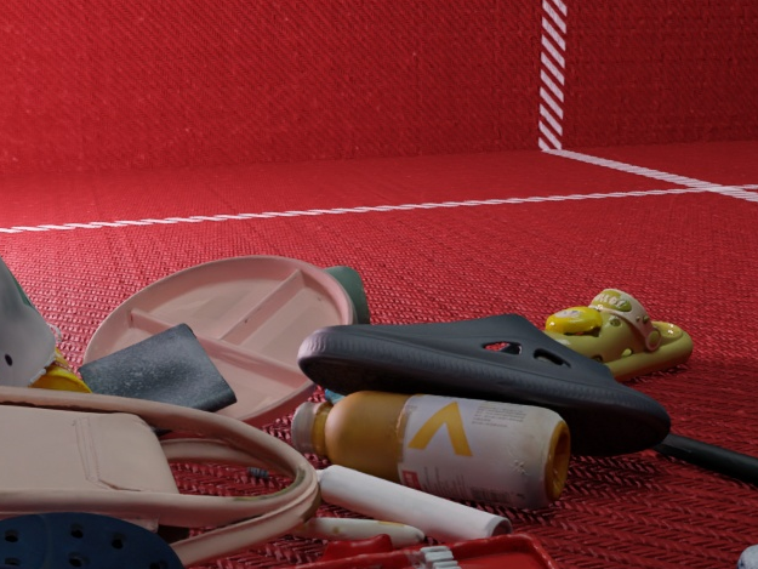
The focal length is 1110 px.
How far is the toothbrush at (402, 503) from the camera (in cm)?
72.8
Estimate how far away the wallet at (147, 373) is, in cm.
86.9
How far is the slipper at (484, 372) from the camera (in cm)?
79.1
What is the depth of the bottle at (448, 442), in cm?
75.6
